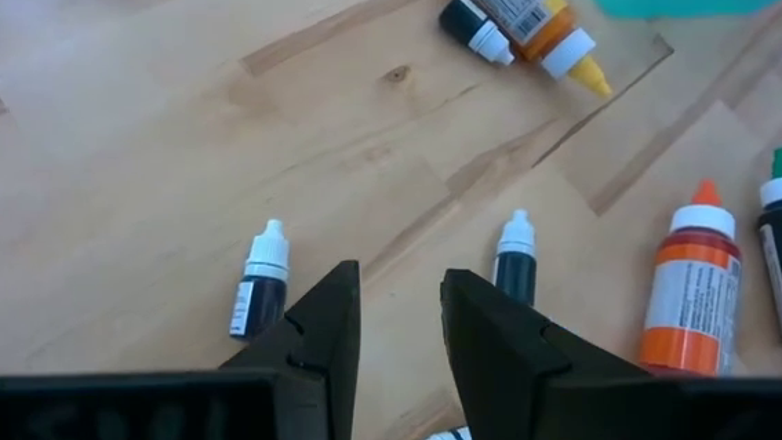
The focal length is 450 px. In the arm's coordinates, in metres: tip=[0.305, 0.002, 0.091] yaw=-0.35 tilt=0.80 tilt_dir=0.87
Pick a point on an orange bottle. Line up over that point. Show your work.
Orange bottle: at (687, 344)
Where the gripper would land: (320, 326)
Error right in the image ≈ 0.159 m
Error up in the image ≈ -0.006 m
Image right, in the arm's axes = (cos(yaw), sin(yaw)) = (cos(-0.35), sin(-0.35)) = (0.939, -0.343)
Image up, in the arm's axes = (-sin(yaw), cos(yaw)) = (0.343, 0.939)
Move = error right × image right + error up × image up = 0.159 × (0.939, -0.343) + (-0.006) × (0.343, 0.939) = (0.147, -0.060) m
Target = tip + move = (0.305, 0.002) + (0.147, -0.060) = (0.452, -0.058) m
Length of the move = √(0.147² + (-0.060)²) = 0.159 m
Lined up to begin with (within 0.02 m)? 0.159 ≥ 0.02, so no
